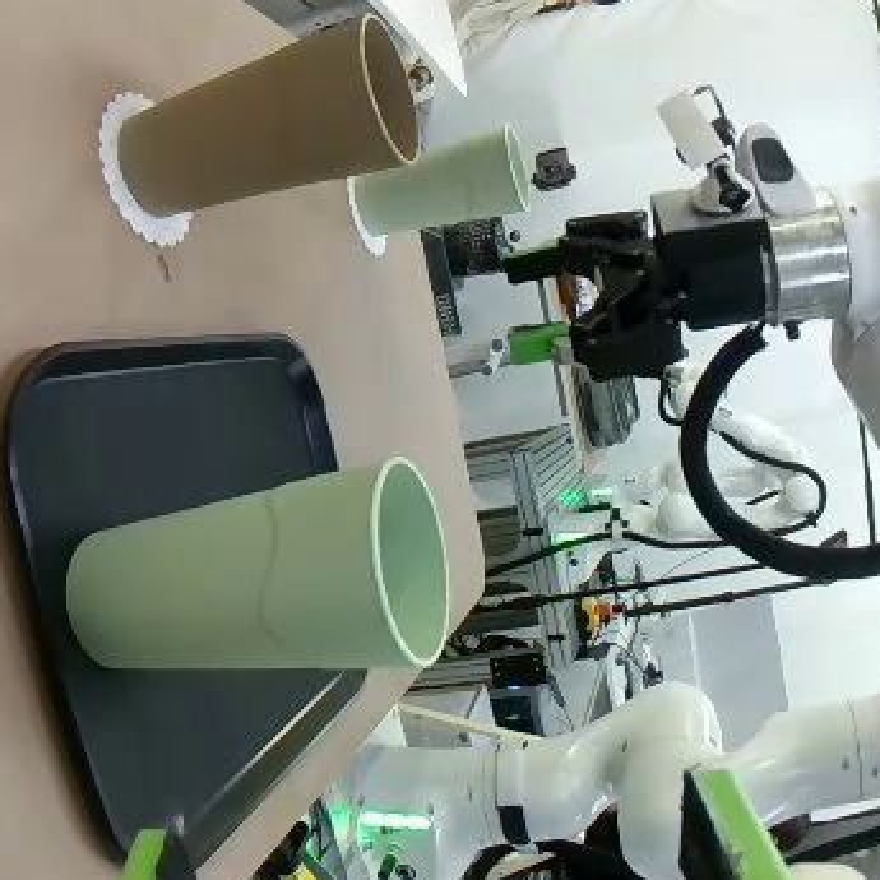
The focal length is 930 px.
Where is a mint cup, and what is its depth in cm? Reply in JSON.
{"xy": [253, 575], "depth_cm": 35.0}
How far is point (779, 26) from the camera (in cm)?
289.1
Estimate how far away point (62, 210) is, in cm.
42.4
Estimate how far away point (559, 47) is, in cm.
302.7
